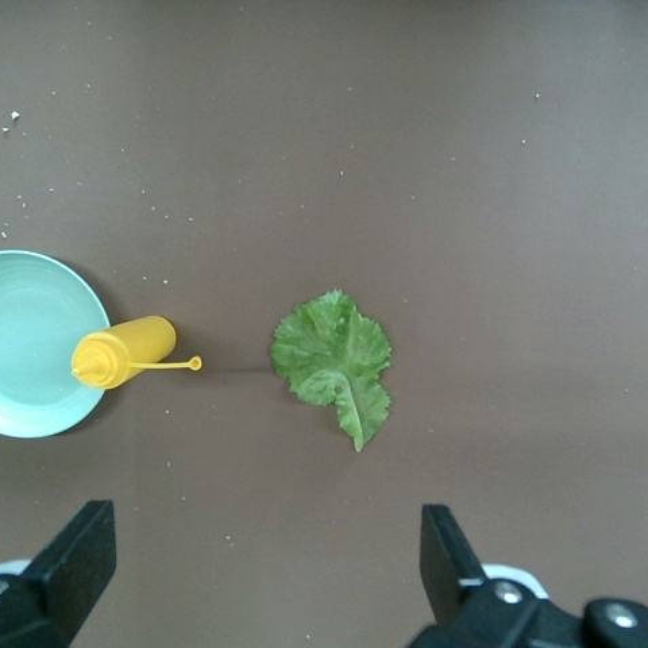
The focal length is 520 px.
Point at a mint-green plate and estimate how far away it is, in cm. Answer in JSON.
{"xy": [0, 339], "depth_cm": 56.1}
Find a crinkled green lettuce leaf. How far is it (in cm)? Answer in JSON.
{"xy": [334, 357], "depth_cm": 54.9}
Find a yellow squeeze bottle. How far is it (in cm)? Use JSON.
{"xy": [122, 354], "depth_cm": 41.2}
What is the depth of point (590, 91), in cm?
51.7
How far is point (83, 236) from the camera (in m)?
0.549
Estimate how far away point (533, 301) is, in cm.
54.6
